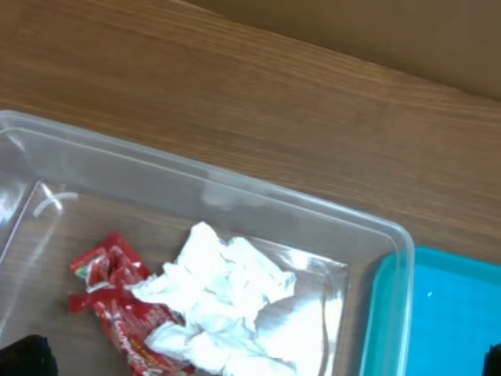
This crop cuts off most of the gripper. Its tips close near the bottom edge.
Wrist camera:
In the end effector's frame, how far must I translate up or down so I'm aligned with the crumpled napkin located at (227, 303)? down by 16.6 centimetres
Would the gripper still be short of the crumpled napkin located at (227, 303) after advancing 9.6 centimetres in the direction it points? yes
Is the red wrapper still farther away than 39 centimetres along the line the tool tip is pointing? no
